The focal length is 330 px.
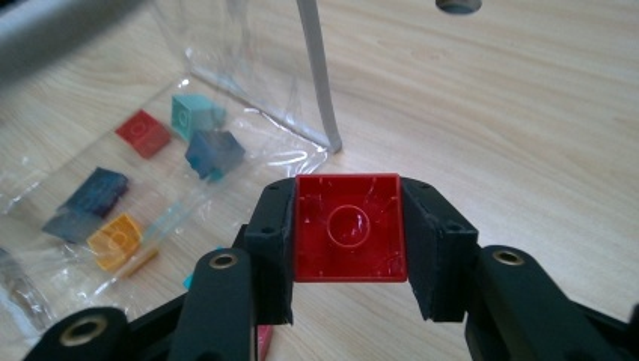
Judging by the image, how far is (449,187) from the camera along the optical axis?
249mm

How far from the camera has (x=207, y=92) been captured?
1.088 ft

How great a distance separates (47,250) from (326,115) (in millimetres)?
244

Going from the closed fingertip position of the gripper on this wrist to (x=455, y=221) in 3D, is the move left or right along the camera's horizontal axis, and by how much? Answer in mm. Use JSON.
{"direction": "right", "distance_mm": 23}

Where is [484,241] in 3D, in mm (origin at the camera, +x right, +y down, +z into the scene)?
(114, 42, 224)

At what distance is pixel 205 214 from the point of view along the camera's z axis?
0.850 ft

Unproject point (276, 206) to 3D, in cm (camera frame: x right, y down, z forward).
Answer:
(-1.1, 0.7, 8.7)

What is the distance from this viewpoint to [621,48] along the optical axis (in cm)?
30.3

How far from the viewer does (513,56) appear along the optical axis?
0.313 m

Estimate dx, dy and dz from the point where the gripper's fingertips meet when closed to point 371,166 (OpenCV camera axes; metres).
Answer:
(0.034, -0.018, 0.153)

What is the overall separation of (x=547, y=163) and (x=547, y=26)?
17.4 cm

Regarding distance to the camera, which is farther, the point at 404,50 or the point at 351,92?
the point at 404,50

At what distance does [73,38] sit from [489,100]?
48.9 centimetres

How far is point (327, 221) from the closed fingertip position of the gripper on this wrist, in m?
0.016

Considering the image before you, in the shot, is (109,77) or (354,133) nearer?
(354,133)

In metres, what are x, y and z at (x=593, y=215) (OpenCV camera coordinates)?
(0.190, 0.025, 0.225)

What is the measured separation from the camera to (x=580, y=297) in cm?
20.1

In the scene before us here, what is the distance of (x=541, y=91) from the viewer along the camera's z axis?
0.941ft

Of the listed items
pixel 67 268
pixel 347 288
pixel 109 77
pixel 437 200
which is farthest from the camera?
pixel 109 77

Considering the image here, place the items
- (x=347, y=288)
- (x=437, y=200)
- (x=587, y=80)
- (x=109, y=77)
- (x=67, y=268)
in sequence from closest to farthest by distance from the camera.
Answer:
1. (x=437, y=200)
2. (x=347, y=288)
3. (x=67, y=268)
4. (x=587, y=80)
5. (x=109, y=77)

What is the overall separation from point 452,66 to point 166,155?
0.280m

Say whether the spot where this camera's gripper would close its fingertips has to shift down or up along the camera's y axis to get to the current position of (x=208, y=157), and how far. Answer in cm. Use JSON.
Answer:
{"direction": "up", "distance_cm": 2.5}

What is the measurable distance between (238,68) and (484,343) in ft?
1.114

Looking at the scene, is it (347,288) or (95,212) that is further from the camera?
(95,212)

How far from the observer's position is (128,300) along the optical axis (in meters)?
0.230

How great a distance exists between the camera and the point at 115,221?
236mm

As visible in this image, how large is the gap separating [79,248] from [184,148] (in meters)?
0.114
